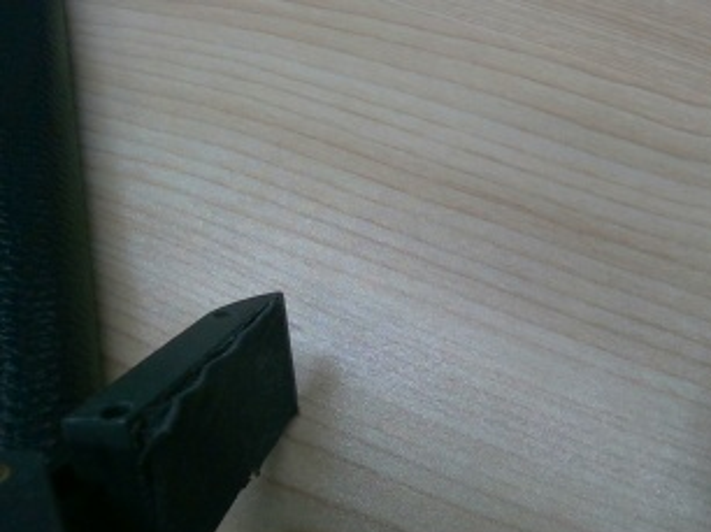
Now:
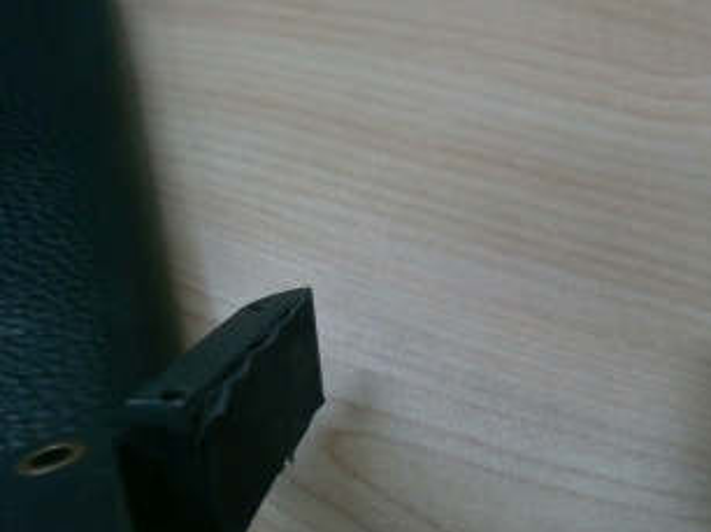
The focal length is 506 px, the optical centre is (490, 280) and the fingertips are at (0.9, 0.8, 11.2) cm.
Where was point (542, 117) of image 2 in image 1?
[561, 150]
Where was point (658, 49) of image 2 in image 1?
[696, 76]
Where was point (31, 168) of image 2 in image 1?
out of view
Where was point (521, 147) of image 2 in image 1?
[535, 185]
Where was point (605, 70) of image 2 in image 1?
[634, 97]
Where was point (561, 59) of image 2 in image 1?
[584, 80]
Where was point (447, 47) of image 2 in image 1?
[455, 58]
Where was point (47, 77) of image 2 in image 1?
out of view
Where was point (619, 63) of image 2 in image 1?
[650, 90]
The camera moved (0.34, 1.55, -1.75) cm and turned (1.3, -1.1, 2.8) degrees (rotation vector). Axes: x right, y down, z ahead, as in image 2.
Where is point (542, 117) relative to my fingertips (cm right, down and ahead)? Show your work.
Same point in image 1: (561, 150)
Lens distortion: small
With the camera's turn undone = (561, 150) rotated by (-1.3, 1.1, -2.8) degrees = (564, 158)
Disparity in y = 158 − 117 = 41 px
Pixels from centre = 158 − 280 = -122 px
Depth = (focal length × move down − pixels from centre × move ahead) / disparity = (506 × 1.55 − (-122) × (-1.75)) / 41 = (784.3 − 213.5) / 41 = 570.8 / 41 = 13.9 cm
Right of the camera = (x − centre x) × depth / focal length = (542 − 490) × 13.9 / 506 = 1.4 cm
Down from the camera = (y − centre y) × depth / focal length = (117 − 280) × 13.9 / 506 = -4.5 cm
From the fingertips = (right, down, depth) − fingertips = (1.4, -4.5, 13.9) − (0.9, 0.8, 11.2) = (0.5, -5.3, 2.7) cm
Between the fingers? no
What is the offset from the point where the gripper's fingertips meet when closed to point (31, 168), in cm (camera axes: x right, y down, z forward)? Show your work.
Same point in image 1: out of view, so can't triangulate
Depth ≈ 11.2 cm
Right of the camera = (x − centre x) × depth / focal length = (31 − 490) × 11.2 / 506 = -10.2 cm
Down from the camera = (y − centre y) × depth / focal length = (168 − 280) × 11.2 / 506 = -2.5 cm
From the fingertips = (right, down, depth) − fingertips = (-10.2, -2.5, 11.2) − (0.9, 0.8, 11.2) = (-11.1, -3.3, 0.0) cm
Between the fingers? no
